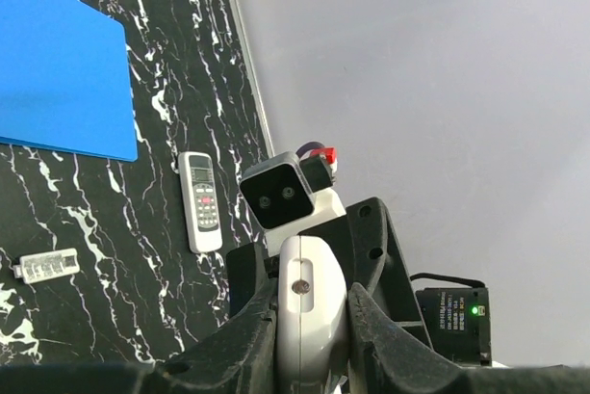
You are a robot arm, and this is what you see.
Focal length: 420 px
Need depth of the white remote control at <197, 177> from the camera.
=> Approx. 55.4 centimeters
